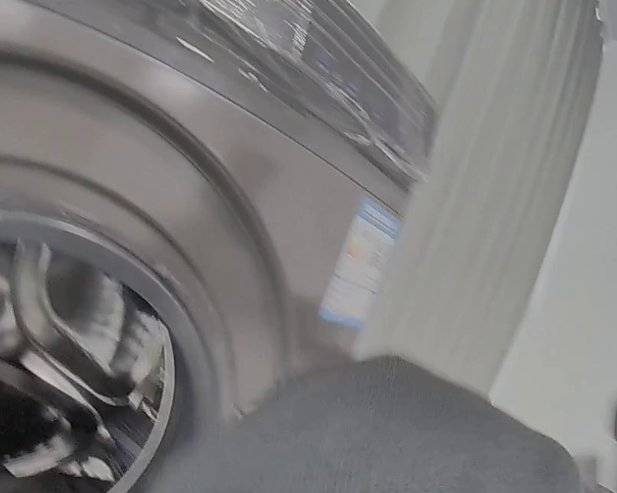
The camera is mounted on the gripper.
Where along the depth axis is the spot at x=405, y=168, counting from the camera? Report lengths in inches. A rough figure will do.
Roughly 14 inches from the viewpoint.
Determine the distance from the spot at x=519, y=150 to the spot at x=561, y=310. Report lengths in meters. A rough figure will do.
Approximately 1.06 meters.
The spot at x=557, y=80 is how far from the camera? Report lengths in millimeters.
Roughly 1693 millimeters.
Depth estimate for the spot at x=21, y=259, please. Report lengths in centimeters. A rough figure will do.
About 40 centimeters from the camera.
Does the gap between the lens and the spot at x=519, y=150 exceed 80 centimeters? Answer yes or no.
yes
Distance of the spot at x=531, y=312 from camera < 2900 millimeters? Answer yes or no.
yes
